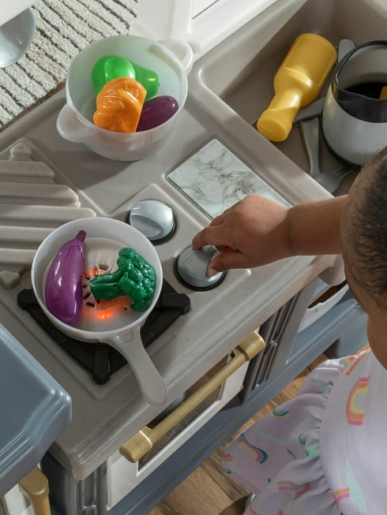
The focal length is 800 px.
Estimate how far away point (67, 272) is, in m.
0.746
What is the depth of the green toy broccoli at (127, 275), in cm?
74.9
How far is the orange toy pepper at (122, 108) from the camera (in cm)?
81.5
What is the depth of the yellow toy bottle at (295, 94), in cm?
102.5
